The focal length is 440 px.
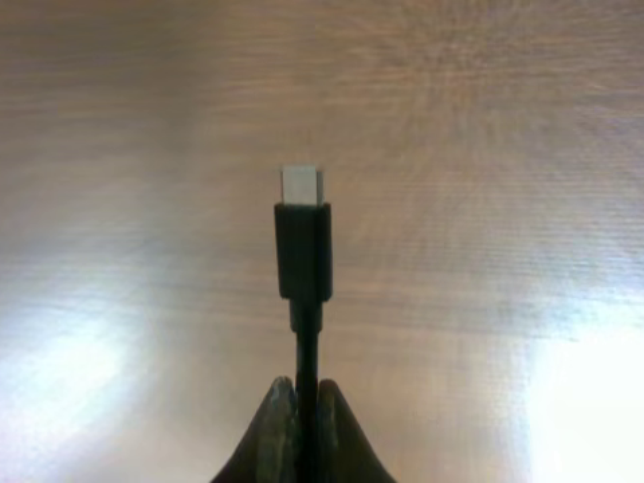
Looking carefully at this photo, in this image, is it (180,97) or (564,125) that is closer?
(564,125)

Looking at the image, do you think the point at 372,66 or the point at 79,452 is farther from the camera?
the point at 79,452

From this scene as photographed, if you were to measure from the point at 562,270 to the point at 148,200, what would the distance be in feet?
0.587

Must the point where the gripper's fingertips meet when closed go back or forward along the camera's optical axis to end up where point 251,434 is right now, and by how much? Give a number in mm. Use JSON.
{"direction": "back", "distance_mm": 27}

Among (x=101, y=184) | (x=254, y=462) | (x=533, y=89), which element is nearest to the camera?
(x=254, y=462)

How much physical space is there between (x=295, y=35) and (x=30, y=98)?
125mm

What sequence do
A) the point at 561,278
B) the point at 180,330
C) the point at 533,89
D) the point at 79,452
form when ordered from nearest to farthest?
the point at 533,89 → the point at 561,278 → the point at 180,330 → the point at 79,452

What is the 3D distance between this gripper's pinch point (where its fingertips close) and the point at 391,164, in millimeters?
105

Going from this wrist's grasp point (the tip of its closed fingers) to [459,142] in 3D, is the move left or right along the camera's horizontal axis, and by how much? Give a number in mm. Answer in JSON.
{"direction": "right", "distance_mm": 54}

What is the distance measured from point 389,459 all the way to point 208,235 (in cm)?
14.6

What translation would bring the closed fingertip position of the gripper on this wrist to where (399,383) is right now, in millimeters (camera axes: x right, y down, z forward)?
(39, 32, 111)

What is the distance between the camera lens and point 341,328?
0.201 metres

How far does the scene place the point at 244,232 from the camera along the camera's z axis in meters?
0.193

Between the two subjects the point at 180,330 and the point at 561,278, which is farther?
the point at 180,330

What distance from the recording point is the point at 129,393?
0.241m

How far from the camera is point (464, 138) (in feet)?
0.537

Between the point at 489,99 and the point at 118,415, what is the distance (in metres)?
0.251

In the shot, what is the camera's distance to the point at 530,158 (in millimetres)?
162

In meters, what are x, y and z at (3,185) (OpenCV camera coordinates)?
(-0.157, -0.028, 0.209)

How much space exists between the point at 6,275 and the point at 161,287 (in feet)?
0.304

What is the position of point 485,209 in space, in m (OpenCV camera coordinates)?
(0.064, -0.012, 0.171)

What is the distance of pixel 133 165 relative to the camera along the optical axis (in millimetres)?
192

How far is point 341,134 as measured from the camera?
0.171m

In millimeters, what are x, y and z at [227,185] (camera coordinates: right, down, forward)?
(-41, -24, 187)

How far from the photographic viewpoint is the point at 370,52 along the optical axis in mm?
159

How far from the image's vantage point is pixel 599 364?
0.605 ft

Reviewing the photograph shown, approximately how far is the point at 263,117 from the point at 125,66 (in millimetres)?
62
